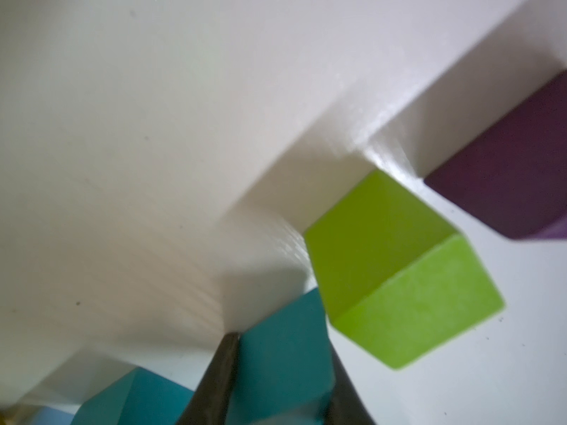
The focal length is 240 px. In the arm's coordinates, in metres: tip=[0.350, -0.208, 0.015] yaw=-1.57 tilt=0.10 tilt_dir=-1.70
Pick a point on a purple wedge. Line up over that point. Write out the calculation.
Purple wedge: pixel (540, 155)
Where the gripper would land: (275, 337)
Offset right in the image ≈ 0.055 m
Offset up in the image ≈ 0.075 m
Image right, in the arm's axes = (cos(yaw), sin(yaw)) = (cos(-1.57), sin(-1.57)) = (0.001, -1.000)
Image up, in the arm's axes = (-sin(yaw), cos(yaw)) = (1.000, 0.001)
Move = offset right × image right + offset up × image up = 0.055 × (0.001, -1.000) + 0.075 × (1.000, 0.001) = (0.075, -0.055) m
New position = tip + move = (0.350, -0.208) + (0.075, -0.055) = (0.425, -0.263) m
Length of the move = √(0.075² + (-0.055)²) = 0.093 m
Lined up to begin with (within 0.02 m)? 0.093 ≥ 0.02, so no
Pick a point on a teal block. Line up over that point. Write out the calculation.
Teal block: pixel (283, 368)
Where the gripper would land: (275, 337)
Offset right in the image ≈ 0.001 m
Offset up in the image ≈ 0.017 m, ignoring height (the point only appears below the landing spot because of the viewpoint)
Image right, in the arm's axes = (cos(yaw), sin(yaw)) = (cos(-1.57), sin(-1.57)) = (0.001, -1.000)
Image up, in the arm's axes = (-sin(yaw), cos(yaw)) = (1.000, 0.001)
Move = offset right × image right + offset up × image up = 0.001 × (0.001, -1.000) + 0.017 × (1.000, 0.001) = (0.017, -0.001) m
New position = tip + move = (0.350, -0.208) + (0.017, -0.001) = (0.367, -0.209) m
Length of the move = √(0.017² + (-0.001)²) = 0.017 m
Lined up to begin with (within 0.02 m)? 0.017 < 0.02, so yes
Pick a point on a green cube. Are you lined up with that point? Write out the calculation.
Green cube: pixel (404, 272)
Where the gripper would land: (275, 337)
Offset right in the image ≈ 0.022 m
Offset up in the image ≈ 0.058 m
Image right, in the arm's axes = (cos(yaw), sin(yaw)) = (cos(-1.57), sin(-1.57)) = (0.001, -1.000)
Image up, in the arm's axes = (-sin(yaw), cos(yaw)) = (1.000, 0.001)
Move = offset right × image right + offset up × image up = 0.022 × (0.001, -1.000) + 0.058 × (1.000, 0.001) = (0.058, -0.022) m
New position = tip + move = (0.350, -0.208) + (0.058, -0.022) = (0.408, -0.230) m
Length of the move = √(0.058² + (-0.022)²) = 0.062 m
Lined up (within 0.02 m)? 0.062 ≥ 0.02, so no
